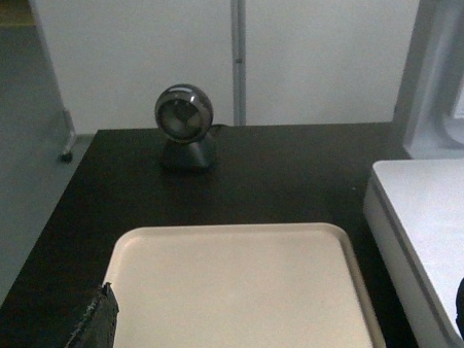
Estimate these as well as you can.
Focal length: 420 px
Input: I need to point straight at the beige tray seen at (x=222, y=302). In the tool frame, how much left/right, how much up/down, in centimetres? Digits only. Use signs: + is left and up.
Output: 3.5, -25.6
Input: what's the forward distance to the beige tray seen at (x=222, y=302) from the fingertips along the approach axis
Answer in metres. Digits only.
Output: 0.274
